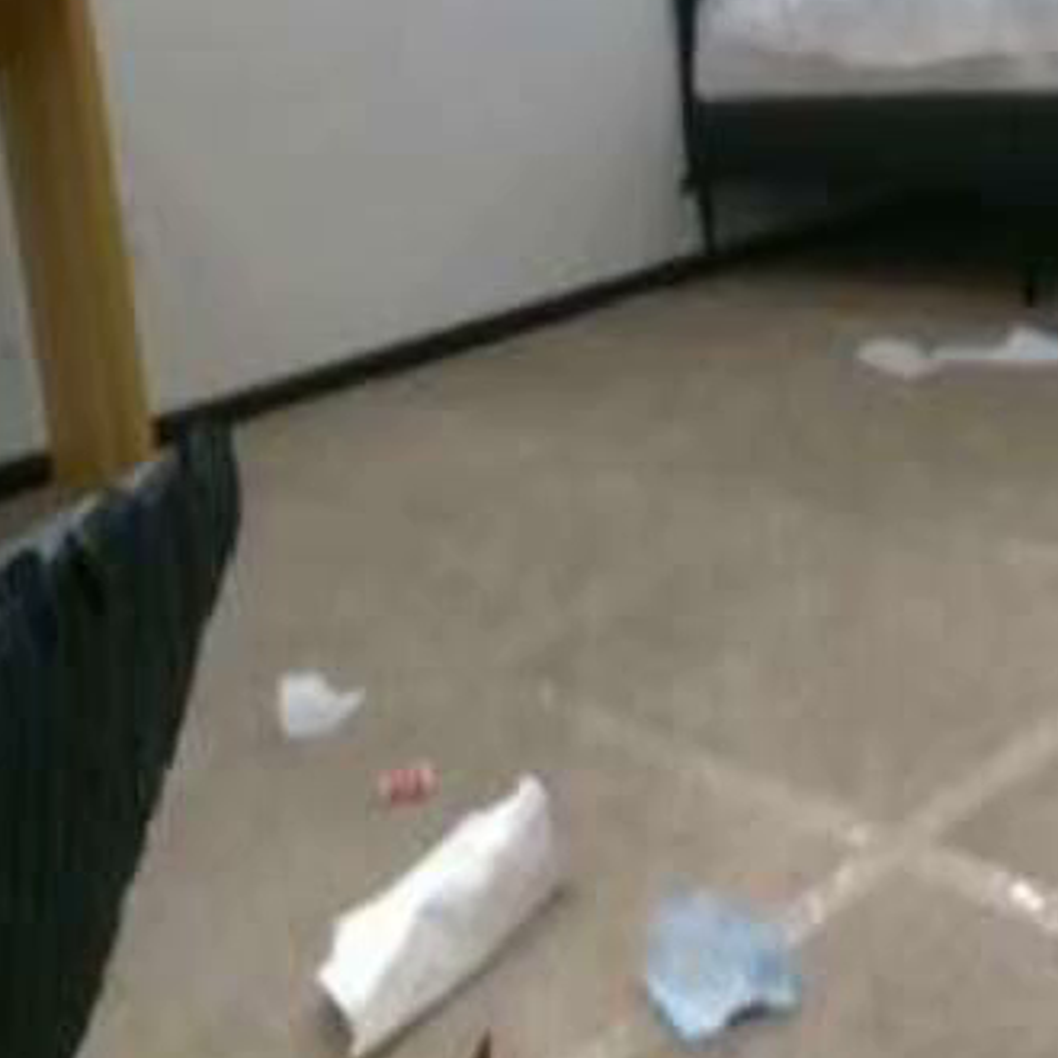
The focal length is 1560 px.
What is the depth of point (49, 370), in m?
2.599
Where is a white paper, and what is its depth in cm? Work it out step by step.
Position in the image: (447, 915)
Edge pixels: (334, 1004), (552, 829)
Apparent size = √((552 − 334)² + (1004 − 829)²) = 280 px
Real size ≈ 22.0 cm
Distance = focal length × real size / apparent size = 1560 × 22.0 / 280 = 122.6 cm
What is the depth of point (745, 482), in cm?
228.6
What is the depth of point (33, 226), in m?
2.530
